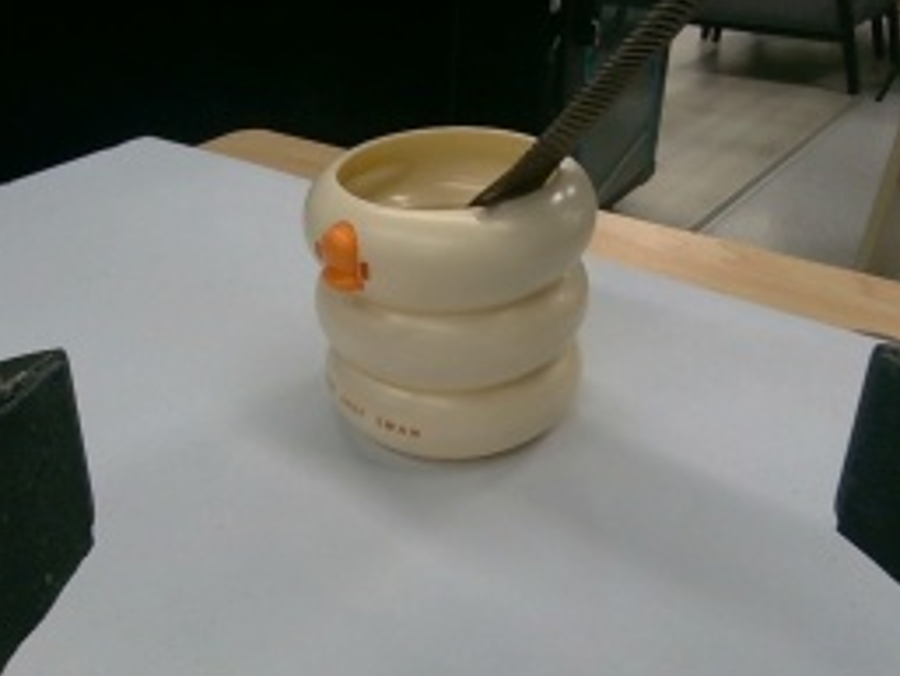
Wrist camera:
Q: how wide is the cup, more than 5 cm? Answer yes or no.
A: yes
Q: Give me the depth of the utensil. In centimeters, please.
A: 23.1 cm
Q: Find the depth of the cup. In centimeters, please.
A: 24.1 cm
